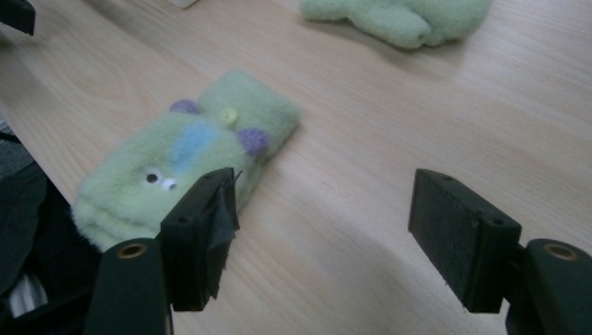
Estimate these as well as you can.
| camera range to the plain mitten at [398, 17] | 17.9 cm |
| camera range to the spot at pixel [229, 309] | 13.1 cm |
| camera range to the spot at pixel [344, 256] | 13.5 cm |
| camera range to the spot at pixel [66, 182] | 17.4 cm |
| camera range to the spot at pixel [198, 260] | 6.7 cm |
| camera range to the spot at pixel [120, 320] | 4.9 cm |
